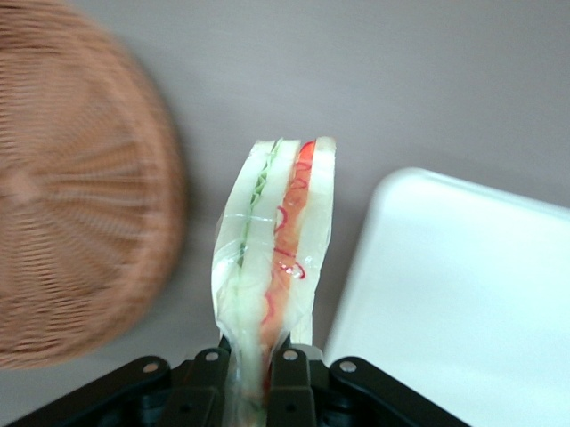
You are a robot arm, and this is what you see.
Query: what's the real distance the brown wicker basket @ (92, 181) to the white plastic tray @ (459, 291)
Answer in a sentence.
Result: As the crow flies, the brown wicker basket @ (92, 181) to the white plastic tray @ (459, 291) is 0.335 m.
